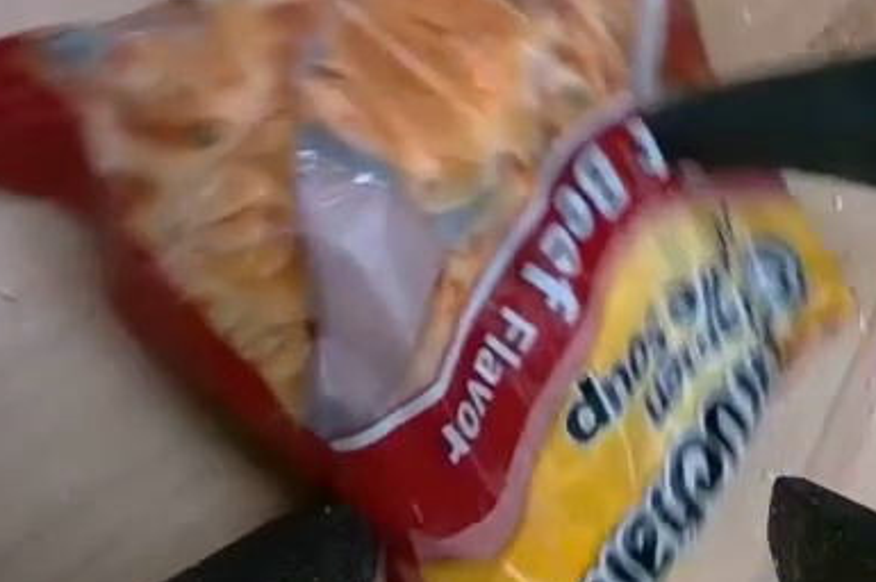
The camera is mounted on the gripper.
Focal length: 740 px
How far is it from the fingertips to the packet?
a. 4.5 cm b. 3.1 cm
b. 3.1 cm
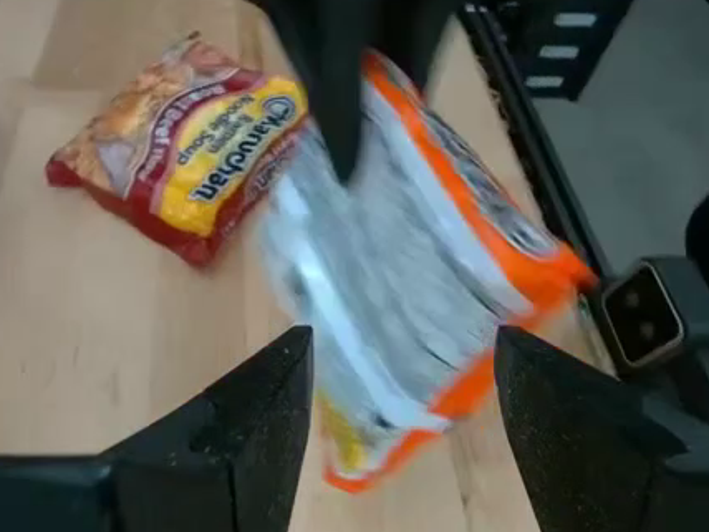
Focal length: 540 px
How far is it from the fingertips to the packet at (176, 158)?
a. 14.5 cm b. 25.0 cm c. 8.4 cm
b. 25.0 cm
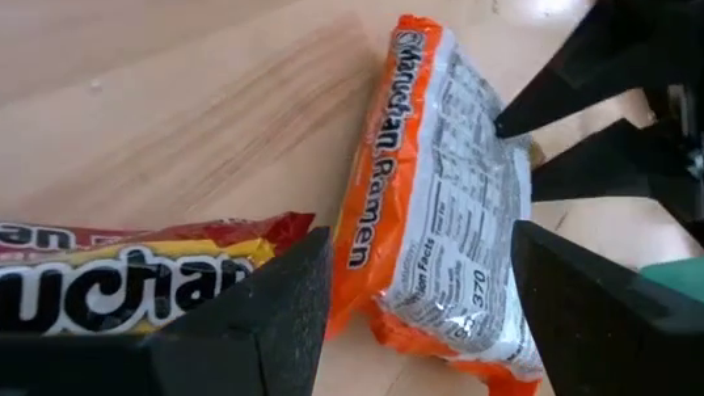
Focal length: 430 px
How far is it from the fingertips to the packet at (437, 193)?
a. 6.9 cm b. 4.5 cm c. 10.7 cm d. 2.9 cm
b. 4.5 cm
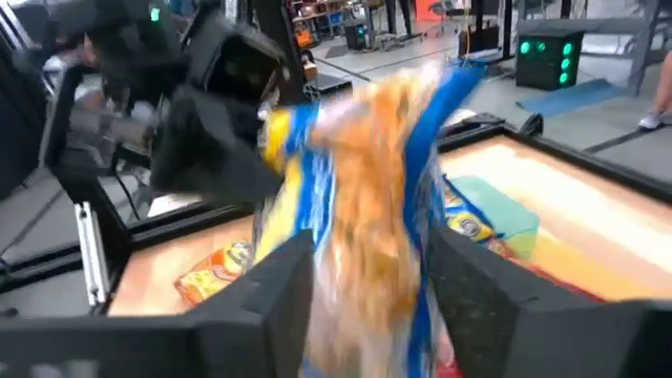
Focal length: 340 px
How far is it from the fingertips to the orange packet at (225, 266)?
a. 36.3 cm b. 162.3 cm c. 76.8 cm
a. 36.3 cm
